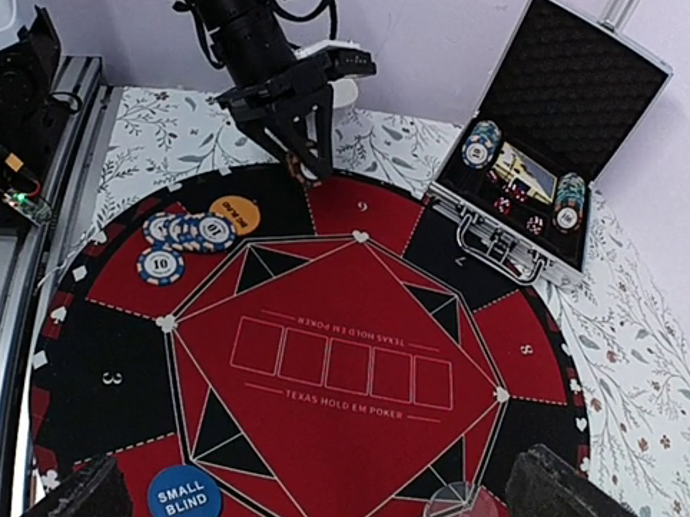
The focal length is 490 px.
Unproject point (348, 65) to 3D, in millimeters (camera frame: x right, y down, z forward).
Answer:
(5, -174, 417)

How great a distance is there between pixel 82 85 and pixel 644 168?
77.7cm

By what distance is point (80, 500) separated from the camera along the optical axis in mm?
72

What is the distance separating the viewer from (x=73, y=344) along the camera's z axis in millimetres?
323

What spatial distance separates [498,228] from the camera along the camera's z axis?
1.675 feet

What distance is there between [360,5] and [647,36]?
1.435 feet

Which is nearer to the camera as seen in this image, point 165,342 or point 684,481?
point 165,342

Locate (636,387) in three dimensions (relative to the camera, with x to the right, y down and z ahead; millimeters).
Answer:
(323, 145, 463)

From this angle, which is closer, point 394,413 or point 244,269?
point 394,413

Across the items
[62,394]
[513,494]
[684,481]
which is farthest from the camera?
[684,481]

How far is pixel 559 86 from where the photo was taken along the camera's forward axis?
1.884 feet

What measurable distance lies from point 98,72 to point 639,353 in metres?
0.76

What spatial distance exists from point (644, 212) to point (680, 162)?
3.70 inches

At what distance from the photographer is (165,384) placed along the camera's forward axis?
1.081ft

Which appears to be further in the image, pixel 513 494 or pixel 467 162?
pixel 467 162

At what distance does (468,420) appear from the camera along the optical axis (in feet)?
1.26

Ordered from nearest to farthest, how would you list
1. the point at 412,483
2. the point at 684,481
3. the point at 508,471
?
the point at 412,483 < the point at 508,471 < the point at 684,481

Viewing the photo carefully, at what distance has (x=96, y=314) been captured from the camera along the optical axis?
1.128 ft

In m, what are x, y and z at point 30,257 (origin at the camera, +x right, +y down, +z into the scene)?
(-0.267, 0.002, 0.356)

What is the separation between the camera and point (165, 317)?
364 millimetres

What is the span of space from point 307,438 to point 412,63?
543 mm

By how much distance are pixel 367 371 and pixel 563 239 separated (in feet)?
1.03

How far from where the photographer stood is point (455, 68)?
2.242 feet
